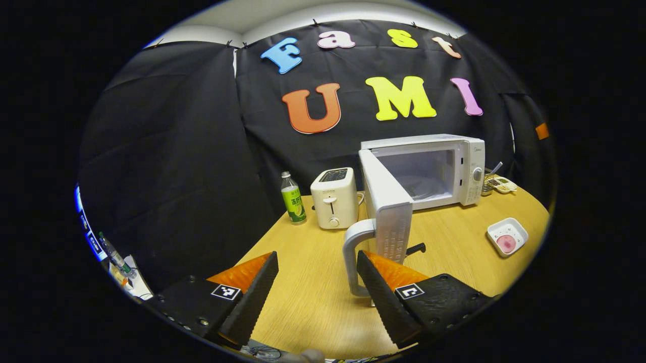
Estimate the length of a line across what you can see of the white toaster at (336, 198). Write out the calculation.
True size: about 12.2 cm
Opposite edges: (313, 202), (356, 196)
Size in pixels = sqrt((356 - 313)^2 + (202 - 196)^2) = 43 px
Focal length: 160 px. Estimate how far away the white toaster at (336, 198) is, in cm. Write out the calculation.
Depth = focal length * true size / size in pixels = 160 * 12.2 / 43 = 45.4 cm
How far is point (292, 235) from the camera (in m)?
0.47
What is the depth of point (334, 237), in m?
0.42
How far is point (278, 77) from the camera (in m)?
0.68
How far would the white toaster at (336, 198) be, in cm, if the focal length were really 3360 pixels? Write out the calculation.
Depth = focal length * true size / size in pixels = 3360 * 12.2 / 43 = 953.3 cm
